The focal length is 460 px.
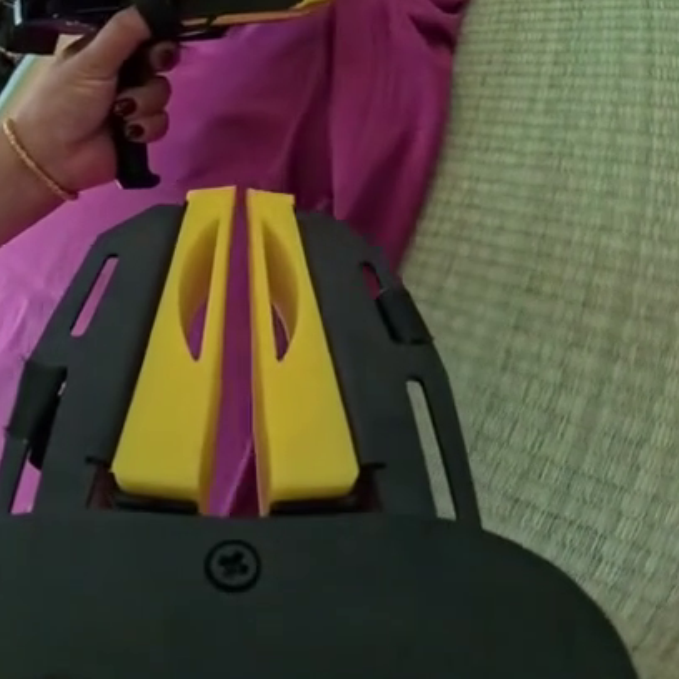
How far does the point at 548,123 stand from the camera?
0.189 metres

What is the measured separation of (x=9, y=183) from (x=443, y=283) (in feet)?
0.741

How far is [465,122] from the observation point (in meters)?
0.210

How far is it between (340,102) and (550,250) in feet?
0.418

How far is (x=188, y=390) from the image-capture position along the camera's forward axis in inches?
2.89

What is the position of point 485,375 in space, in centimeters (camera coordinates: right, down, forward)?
(5.6, 1.5, 18.2)

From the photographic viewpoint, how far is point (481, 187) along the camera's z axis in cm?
19.9

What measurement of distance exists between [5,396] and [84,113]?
264mm

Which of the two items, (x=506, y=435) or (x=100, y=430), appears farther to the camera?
(x=506, y=435)

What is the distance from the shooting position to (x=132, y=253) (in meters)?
0.087

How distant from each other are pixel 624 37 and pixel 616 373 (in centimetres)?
15.7

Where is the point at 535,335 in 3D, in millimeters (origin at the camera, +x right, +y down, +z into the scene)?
(75, 1, 176)

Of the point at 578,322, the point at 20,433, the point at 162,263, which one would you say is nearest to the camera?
the point at 20,433

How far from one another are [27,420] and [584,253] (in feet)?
0.617

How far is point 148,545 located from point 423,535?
34 mm

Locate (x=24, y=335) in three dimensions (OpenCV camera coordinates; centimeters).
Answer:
(-26.9, 1.0, 34.4)

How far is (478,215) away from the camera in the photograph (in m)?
0.198

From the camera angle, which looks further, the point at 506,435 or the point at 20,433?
the point at 506,435

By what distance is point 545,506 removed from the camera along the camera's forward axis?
15.9 centimetres

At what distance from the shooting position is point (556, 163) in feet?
0.606

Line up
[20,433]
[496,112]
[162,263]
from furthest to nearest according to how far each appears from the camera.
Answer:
[496,112] → [162,263] → [20,433]

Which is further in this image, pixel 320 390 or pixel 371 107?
pixel 371 107

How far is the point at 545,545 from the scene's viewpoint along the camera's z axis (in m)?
0.155
